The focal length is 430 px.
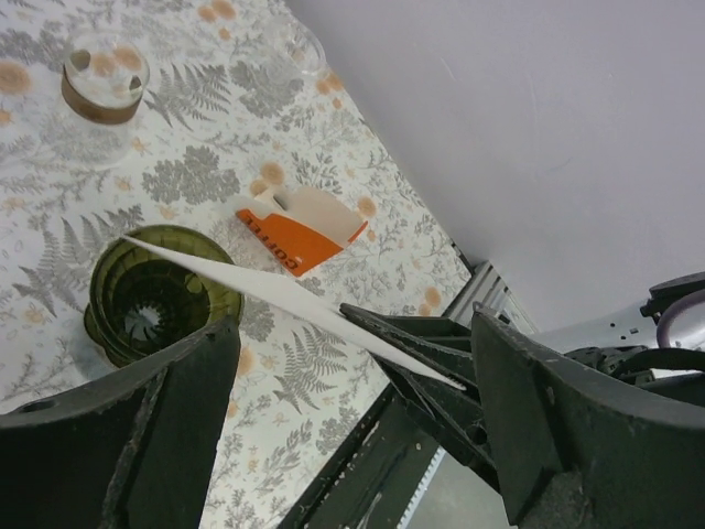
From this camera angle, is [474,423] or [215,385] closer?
[215,385]

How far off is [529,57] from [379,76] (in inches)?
11.13

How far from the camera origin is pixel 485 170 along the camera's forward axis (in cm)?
82.6

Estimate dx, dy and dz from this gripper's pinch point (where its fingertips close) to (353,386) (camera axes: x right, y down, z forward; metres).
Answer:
(-0.007, 0.154, 0.474)

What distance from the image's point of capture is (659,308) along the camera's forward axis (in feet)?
1.569

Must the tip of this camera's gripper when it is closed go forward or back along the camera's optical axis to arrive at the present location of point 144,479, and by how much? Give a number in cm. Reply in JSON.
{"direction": "back", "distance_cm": 6.9}

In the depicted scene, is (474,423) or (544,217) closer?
(474,423)

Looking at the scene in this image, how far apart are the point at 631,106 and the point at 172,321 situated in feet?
2.293

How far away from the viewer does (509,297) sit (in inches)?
36.94

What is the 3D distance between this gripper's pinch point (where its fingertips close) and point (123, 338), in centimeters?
22.2

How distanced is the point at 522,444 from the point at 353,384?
21.42 inches

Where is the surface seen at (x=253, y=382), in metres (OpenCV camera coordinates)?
(-0.131, 0.146, 0.537)

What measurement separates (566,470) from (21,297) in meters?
0.507

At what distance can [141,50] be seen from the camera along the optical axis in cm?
59.5

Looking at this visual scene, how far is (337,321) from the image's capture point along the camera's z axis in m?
0.197

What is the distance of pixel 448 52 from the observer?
0.750m

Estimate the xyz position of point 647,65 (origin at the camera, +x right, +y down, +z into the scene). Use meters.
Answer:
(0.413, -0.287, 0.612)

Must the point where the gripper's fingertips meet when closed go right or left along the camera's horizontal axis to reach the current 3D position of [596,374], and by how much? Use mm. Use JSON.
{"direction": "right", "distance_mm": 53}

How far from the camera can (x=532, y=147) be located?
756mm

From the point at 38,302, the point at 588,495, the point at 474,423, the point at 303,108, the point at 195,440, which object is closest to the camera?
the point at 588,495

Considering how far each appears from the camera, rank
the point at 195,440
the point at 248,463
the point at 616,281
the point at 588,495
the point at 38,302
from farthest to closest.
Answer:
the point at 616,281, the point at 248,463, the point at 38,302, the point at 195,440, the point at 588,495

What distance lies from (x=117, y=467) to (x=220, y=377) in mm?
52

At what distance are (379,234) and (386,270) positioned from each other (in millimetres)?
67

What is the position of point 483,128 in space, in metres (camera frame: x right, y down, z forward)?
(0.226, -0.251, 0.787)

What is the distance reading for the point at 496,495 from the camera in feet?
2.359

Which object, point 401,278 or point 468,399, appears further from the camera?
point 401,278

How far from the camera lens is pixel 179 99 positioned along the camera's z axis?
1.980 ft
